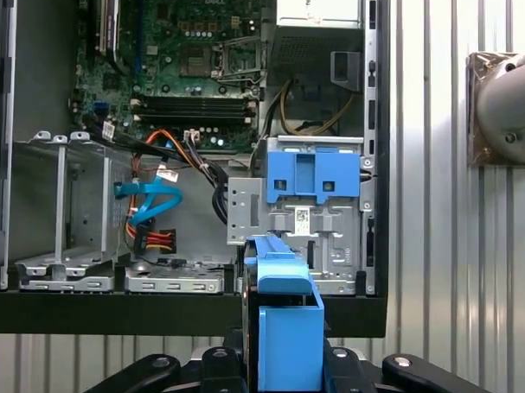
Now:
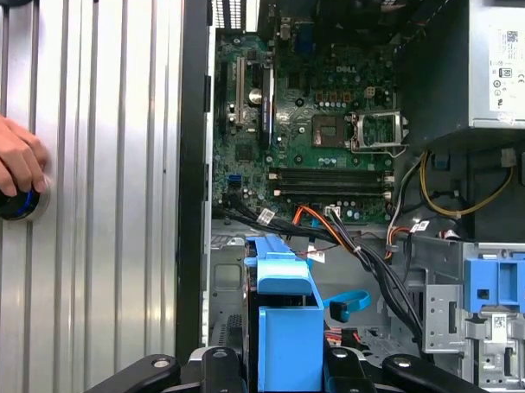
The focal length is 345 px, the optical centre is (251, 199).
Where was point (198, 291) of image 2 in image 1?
out of view
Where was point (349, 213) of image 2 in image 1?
[213, 140]
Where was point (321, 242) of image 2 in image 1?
[174, 162]
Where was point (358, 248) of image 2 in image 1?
[204, 165]
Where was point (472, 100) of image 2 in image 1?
[281, 0]
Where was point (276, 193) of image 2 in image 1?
[136, 117]
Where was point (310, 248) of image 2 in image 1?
[161, 166]
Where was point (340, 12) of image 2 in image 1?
out of view
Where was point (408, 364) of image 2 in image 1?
on the gripper
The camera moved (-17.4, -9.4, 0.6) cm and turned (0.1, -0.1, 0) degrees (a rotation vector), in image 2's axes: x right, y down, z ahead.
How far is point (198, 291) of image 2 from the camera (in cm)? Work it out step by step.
In image 1: out of view, so can't triangulate
Depth by eye ≈ 28.5 cm
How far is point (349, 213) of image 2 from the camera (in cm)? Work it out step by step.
In image 1: (213, 140)
Lens distortion: small
Without the rotation = (213, 140) rotated by (-0.1, 0.1, 0) degrees = (214, 141)
Shift in x = 214 − 349 = -135 px
Pixels from centre = 214 − 251 = -37 px
Depth = (focal length × move right − pixels from centre × move ahead) / shift = (345 × (-17.4) − (-37) × 0.6) / (-135) = (-6003 − (-22.2)) / (-135) = -5980.8 / (-135) = 44.3 cm
